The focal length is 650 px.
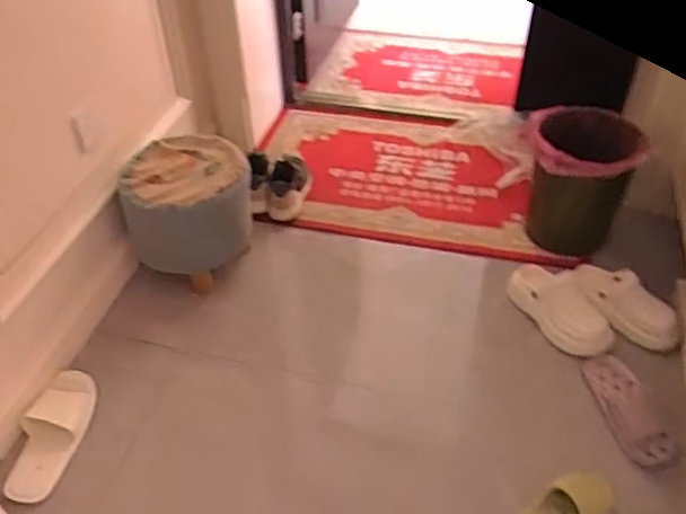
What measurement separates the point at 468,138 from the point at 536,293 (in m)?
0.70

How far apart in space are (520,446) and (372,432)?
0.956 feet

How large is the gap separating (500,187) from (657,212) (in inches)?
16.89

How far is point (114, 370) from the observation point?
1.45 metres

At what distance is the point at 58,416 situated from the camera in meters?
1.29

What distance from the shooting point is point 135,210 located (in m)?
1.45

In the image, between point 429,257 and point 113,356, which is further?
point 429,257

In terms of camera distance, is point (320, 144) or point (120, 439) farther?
point (320, 144)

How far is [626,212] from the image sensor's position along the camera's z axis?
1.54 m

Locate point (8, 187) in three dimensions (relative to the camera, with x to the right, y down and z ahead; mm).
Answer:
(-633, -131, 1226)

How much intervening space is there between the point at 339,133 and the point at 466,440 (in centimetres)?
108.1

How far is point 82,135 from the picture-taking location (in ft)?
4.57

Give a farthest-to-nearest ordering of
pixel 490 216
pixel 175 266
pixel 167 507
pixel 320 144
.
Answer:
pixel 320 144
pixel 490 216
pixel 175 266
pixel 167 507

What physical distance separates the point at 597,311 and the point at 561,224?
0.935 ft

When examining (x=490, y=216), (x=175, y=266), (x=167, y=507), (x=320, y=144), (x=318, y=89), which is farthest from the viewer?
(x=318, y=89)

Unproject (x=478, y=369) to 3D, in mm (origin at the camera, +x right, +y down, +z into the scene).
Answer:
(294, 243, 1400)

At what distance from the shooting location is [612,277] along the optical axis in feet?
4.65

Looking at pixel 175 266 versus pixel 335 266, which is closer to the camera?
pixel 175 266

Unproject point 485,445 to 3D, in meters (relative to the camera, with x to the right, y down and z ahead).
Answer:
(0.280, 0.371, 1.271)

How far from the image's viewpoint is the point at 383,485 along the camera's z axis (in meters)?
1.24

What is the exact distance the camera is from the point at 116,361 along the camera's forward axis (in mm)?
1457

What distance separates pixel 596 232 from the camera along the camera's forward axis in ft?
5.33

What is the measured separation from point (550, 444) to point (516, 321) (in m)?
0.29
